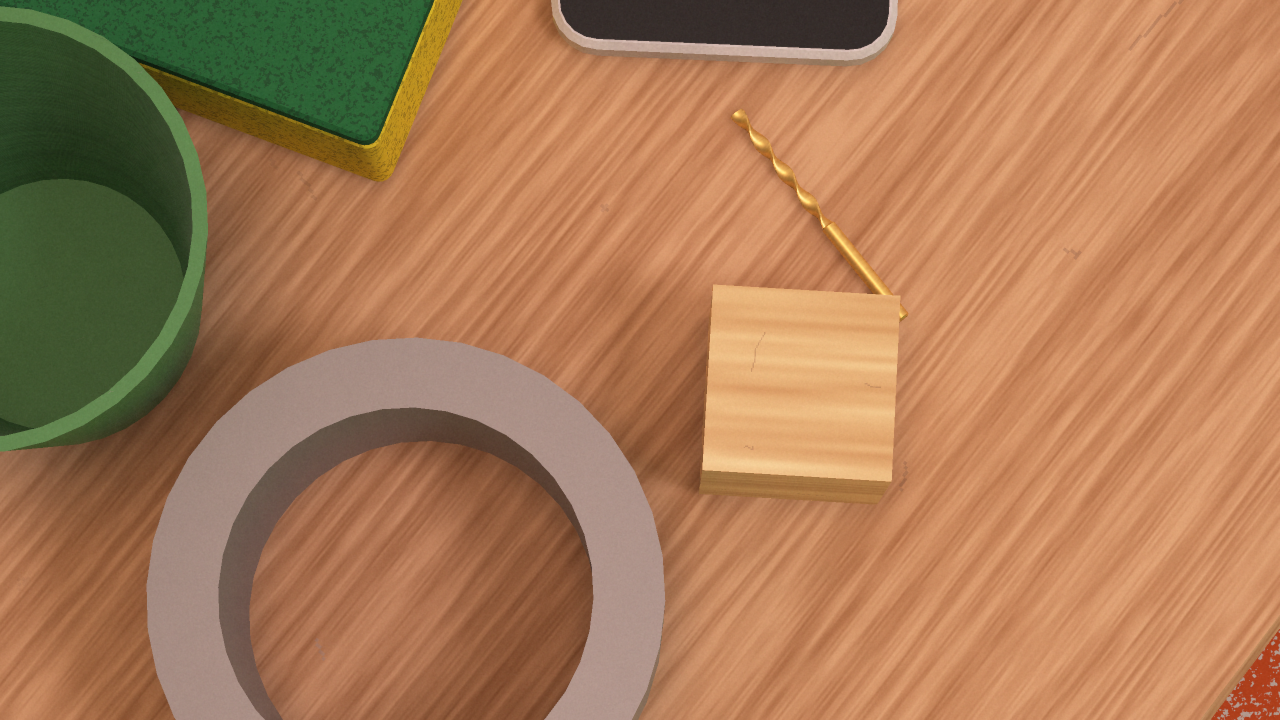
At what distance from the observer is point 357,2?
627 millimetres

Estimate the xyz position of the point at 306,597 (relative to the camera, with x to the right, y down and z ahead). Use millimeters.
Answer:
(-73, 52, 647)

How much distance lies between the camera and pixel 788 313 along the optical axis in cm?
61.7

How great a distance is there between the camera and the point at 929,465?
2.137 feet

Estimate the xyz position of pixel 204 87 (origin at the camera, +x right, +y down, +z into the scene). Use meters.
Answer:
(-0.093, -0.058, 0.632)

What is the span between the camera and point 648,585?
1.965 ft

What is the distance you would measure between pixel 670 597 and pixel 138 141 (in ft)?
0.49

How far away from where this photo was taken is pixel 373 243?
66.0 centimetres

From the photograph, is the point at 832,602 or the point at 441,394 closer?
the point at 441,394

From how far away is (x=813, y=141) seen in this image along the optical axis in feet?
2.18

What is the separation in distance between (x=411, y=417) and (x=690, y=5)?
0.383 ft

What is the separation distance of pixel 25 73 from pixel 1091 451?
0.24 meters

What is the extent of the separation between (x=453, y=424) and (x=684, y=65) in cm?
10.4

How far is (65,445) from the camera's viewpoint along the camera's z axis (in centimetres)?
63.4

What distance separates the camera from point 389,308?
657 millimetres

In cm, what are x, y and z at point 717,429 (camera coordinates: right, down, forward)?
(1.6, 1.4, 61.3)

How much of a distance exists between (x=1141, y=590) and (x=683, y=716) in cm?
10.4

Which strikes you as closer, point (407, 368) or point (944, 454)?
point (407, 368)

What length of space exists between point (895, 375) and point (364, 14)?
13.6 centimetres

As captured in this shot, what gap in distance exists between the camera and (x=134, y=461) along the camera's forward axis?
652 millimetres
